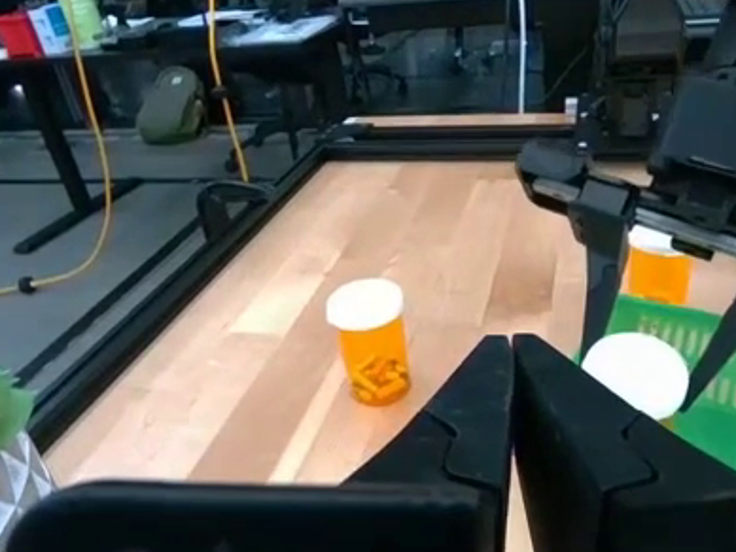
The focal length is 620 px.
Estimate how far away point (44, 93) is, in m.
2.445
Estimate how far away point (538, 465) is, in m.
0.082
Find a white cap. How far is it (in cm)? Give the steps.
Pixel: (634, 363)
Edge pixels: (602, 340), (684, 400)
Apparent span = √((684 - 602)² + (400 - 340)²) = 102 px
True span ≈ 4.3 cm
Depth = focal length · true span / apparent span = 620 · 4.3 / 102 = 26.1 cm
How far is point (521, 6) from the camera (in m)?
0.967
